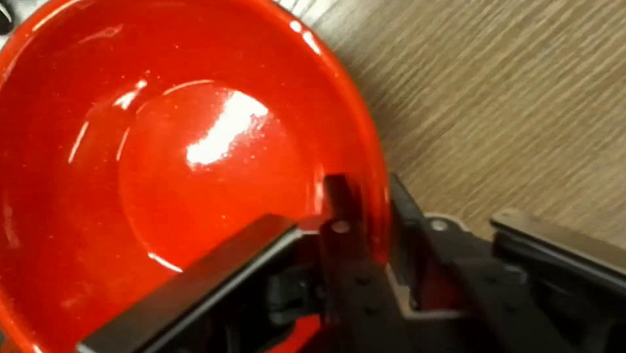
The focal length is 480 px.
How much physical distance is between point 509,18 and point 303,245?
0.13 meters

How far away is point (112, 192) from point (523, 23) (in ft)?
0.60

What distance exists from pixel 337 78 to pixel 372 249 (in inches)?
2.05

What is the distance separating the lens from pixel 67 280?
193 millimetres

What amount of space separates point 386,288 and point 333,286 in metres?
0.01

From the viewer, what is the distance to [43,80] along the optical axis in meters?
0.17

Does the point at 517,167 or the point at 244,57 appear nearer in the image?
the point at 244,57

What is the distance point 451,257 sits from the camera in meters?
0.11

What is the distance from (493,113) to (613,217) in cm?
6.2

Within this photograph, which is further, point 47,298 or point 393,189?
point 47,298

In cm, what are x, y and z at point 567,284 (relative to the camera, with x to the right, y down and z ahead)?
(5.6, 2.4, 11.0)

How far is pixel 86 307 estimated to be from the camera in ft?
0.63

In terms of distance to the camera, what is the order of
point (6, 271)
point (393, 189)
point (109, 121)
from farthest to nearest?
1. point (109, 121)
2. point (6, 271)
3. point (393, 189)

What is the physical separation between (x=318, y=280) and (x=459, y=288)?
0.04m

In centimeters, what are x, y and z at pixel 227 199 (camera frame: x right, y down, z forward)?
(-3.7, 1.0, 20.5)

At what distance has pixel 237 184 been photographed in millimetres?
203

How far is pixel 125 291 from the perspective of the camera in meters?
0.20

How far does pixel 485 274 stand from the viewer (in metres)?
0.10

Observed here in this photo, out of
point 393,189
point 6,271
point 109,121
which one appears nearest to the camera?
point 393,189

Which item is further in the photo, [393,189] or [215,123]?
[215,123]

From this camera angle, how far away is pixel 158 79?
0.19 m

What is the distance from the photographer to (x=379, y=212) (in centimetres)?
14.2

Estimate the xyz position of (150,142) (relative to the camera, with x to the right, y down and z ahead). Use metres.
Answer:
(-0.071, -0.015, 0.204)
